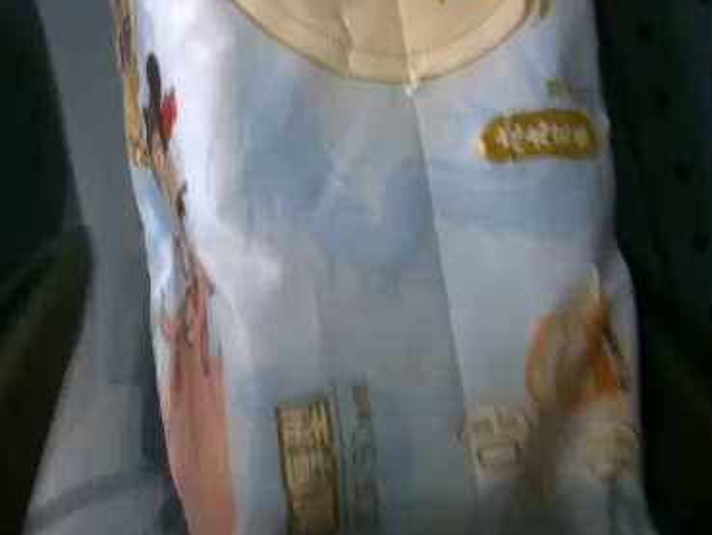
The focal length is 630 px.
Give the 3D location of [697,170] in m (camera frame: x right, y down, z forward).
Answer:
(0.108, -0.031, 0.225)

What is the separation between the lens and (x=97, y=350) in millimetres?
170

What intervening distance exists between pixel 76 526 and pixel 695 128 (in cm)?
22.4

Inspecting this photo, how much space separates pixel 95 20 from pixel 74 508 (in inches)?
5.40

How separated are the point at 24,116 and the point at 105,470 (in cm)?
10.1

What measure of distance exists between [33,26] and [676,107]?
202 mm

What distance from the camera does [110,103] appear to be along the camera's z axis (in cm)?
17.6

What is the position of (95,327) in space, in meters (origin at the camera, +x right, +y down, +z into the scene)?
(-0.073, 0.017, 0.171)

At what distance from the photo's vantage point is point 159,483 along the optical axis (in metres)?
0.172

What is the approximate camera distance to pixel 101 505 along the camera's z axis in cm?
16.7

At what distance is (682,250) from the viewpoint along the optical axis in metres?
0.228

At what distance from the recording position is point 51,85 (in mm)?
173

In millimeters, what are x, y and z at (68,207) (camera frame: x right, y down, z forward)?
(-81, -17, 172)

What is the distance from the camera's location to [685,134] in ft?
0.739

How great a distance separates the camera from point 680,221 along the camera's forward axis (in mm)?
227

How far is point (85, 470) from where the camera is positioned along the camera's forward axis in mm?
166

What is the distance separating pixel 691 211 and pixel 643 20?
2.55 inches
